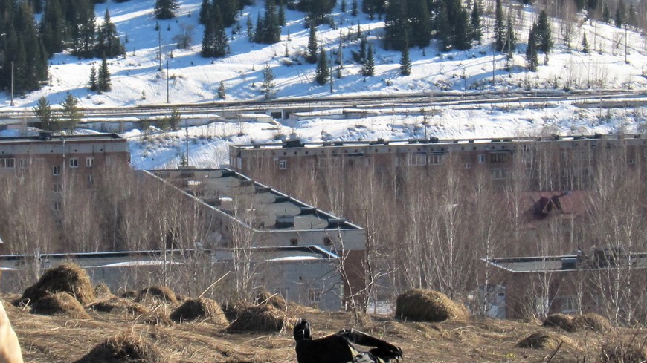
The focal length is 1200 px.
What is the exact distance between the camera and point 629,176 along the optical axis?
4621 cm

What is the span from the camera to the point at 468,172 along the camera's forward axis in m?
50.1

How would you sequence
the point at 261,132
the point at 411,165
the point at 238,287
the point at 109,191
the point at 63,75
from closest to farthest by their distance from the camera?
the point at 238,287, the point at 109,191, the point at 411,165, the point at 261,132, the point at 63,75

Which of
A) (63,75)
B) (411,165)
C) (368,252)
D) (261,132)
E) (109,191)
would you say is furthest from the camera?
(63,75)

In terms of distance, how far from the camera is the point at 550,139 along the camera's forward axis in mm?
53528

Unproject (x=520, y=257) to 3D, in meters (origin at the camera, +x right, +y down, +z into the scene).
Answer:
(5.69, 2.20, 35.62)

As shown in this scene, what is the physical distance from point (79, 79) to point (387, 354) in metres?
69.8

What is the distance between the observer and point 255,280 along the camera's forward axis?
28.8 metres

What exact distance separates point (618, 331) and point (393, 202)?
3209 cm

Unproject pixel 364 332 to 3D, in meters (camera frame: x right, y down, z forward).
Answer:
(0.38, 1.42, 11.43)

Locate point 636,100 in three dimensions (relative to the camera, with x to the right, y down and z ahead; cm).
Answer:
(1780, -465, 7002)

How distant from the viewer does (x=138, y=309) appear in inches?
480

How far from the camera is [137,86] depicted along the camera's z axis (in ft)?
244

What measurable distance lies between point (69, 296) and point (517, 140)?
42466 millimetres

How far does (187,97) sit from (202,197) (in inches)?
1381

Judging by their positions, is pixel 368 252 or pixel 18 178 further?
pixel 18 178

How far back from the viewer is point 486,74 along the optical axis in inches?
3133

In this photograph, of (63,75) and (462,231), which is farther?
(63,75)

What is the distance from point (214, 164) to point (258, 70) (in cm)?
2580

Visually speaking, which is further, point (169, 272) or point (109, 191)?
point (109, 191)

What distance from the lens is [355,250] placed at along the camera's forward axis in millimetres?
33238

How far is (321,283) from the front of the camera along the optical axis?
98.6 feet

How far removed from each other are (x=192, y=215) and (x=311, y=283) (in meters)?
7.43
